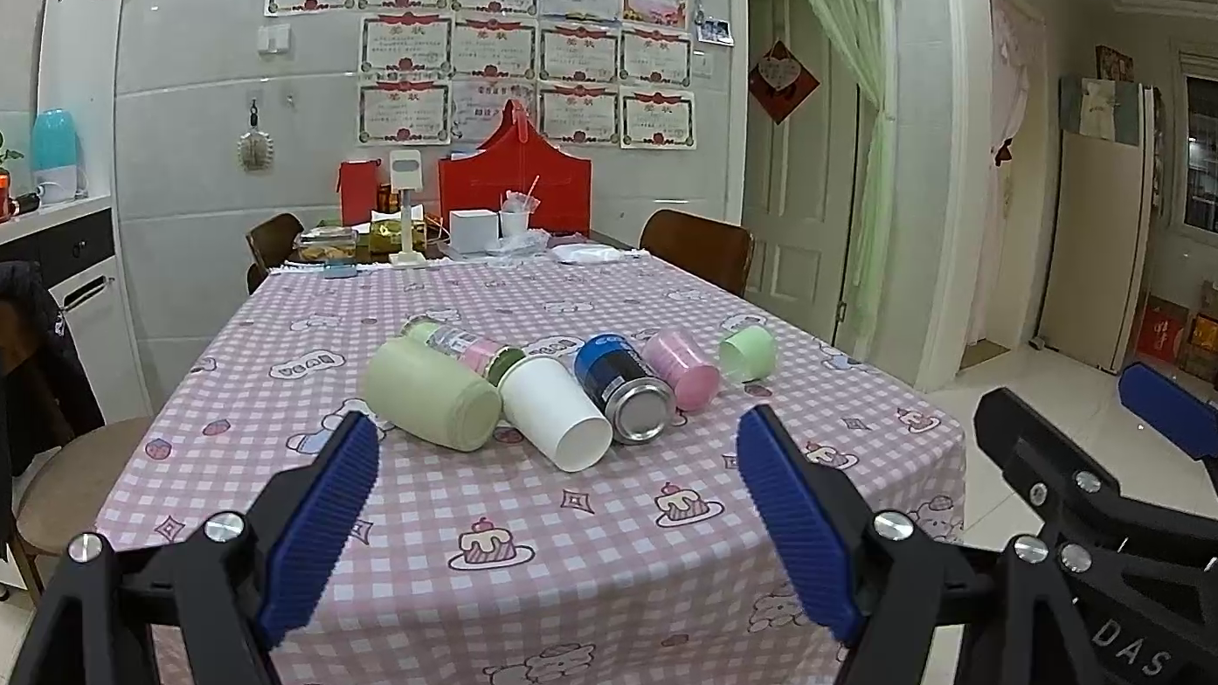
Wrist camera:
Estimate depth: the white cup at (543,399).
Options: 35.0 in | 74.2 in | 16.5 in | 157.1 in
16.5 in
Estimate depth: the small green cup at (747,352).
Options: 21.7 in | 35.3 in | 8.2 in | 13.3 in
21.7 in
Estimate depth: the pink cup at (669,352).
Options: 20.5 in | 38.2 in | 11.0 in | 5.9 in
20.5 in
Edge to edge, how wide is the white cup at (543,399)?
Options: 1.6 in | 2.3 in | 1.1 in
2.3 in
How far from the pink cup at (669,352) is the small green cup at (747,352)?
Options: 6.9 in | 3.9 in
3.9 in
How long does the white cup at (543,399) measure from end to end?
Options: 7.3 in | 4.2 in
4.2 in
